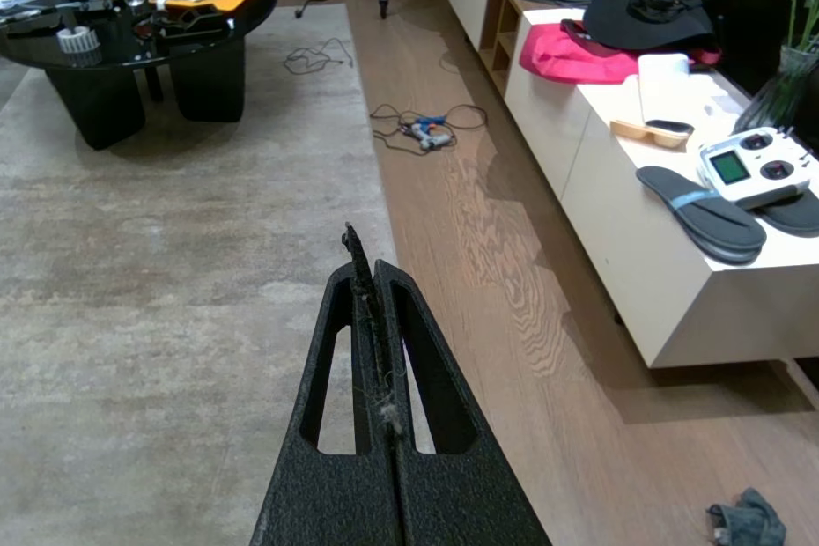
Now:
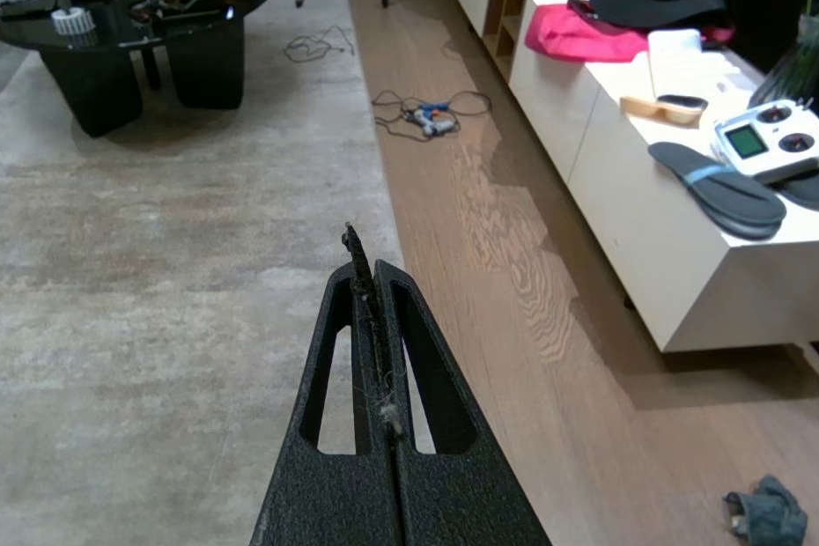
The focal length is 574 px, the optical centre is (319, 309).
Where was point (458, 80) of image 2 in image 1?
[455, 93]
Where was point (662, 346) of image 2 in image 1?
[650, 362]
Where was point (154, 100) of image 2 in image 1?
[156, 113]
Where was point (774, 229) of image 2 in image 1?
[755, 254]
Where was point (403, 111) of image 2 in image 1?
[401, 124]
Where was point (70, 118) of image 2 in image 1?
[73, 130]
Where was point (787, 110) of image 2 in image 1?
[769, 137]
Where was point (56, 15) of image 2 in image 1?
[62, 34]
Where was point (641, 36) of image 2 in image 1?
[631, 58]
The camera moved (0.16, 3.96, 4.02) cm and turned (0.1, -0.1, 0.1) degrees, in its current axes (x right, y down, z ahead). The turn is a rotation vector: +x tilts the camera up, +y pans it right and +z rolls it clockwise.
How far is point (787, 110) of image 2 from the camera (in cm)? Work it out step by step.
Same point in image 1: (769, 137)
Lens distortion: too large to triangulate
Depth by eye ≈ 105.7 cm
